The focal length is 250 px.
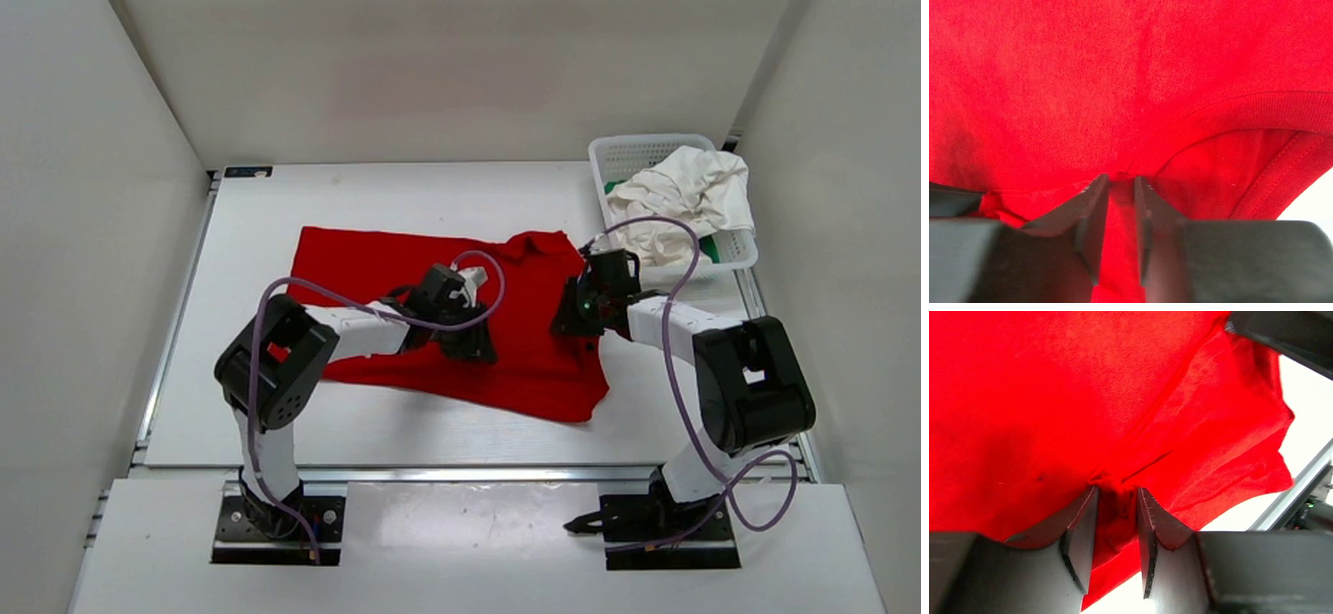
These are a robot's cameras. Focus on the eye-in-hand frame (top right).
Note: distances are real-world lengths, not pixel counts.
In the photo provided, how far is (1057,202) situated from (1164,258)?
0.525 ft

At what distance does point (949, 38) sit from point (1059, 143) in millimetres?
118

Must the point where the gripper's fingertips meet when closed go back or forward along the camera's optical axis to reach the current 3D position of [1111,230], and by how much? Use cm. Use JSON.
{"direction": "forward", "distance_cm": 3.1}

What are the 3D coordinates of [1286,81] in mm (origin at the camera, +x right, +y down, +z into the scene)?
(65, -31, 102)

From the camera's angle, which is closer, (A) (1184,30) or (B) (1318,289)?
(B) (1318,289)

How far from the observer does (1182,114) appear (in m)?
0.128

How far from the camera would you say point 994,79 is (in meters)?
0.179

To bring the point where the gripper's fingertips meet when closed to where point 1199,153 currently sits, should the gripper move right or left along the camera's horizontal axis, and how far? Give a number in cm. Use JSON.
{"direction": "right", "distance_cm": 4.3}

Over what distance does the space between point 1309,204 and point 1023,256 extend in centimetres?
14.0

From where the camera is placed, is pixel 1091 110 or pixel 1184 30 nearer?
pixel 1184 30

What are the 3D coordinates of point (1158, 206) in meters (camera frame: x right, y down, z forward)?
(0.011, 0.020, 0.096)

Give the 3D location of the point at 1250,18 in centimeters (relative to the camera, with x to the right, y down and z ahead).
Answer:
(5.1, -5.9, 10.4)

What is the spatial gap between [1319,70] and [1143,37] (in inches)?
3.14

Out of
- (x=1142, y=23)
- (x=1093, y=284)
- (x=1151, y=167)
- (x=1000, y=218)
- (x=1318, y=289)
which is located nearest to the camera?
(x=1318, y=289)

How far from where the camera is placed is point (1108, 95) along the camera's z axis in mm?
147

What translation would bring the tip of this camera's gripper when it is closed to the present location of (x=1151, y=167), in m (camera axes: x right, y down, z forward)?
(0.018, -0.009, -0.001)

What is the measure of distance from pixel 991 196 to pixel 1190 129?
0.193m

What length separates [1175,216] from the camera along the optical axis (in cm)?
8.5

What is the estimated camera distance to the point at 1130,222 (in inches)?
6.72

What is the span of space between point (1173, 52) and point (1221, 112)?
3.8cm

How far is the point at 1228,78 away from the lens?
114 mm

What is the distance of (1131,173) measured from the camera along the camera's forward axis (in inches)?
6.15

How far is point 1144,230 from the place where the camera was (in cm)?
7.4

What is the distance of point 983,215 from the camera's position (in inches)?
9.17

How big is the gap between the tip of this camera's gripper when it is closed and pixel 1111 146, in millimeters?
24

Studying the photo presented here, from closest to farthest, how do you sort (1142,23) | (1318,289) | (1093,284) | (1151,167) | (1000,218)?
1. (1318,289)
2. (1093,284)
3. (1142,23)
4. (1151,167)
5. (1000,218)

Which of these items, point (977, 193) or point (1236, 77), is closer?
point (1236, 77)
